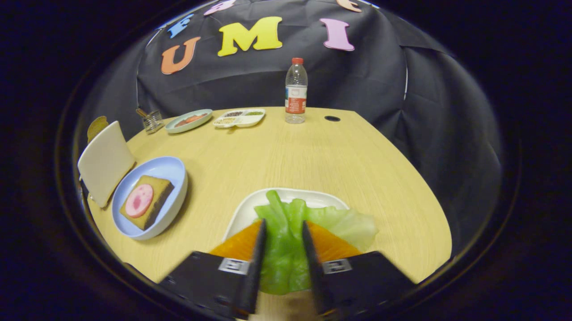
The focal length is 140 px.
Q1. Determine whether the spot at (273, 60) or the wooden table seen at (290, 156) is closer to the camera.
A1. the wooden table seen at (290, 156)

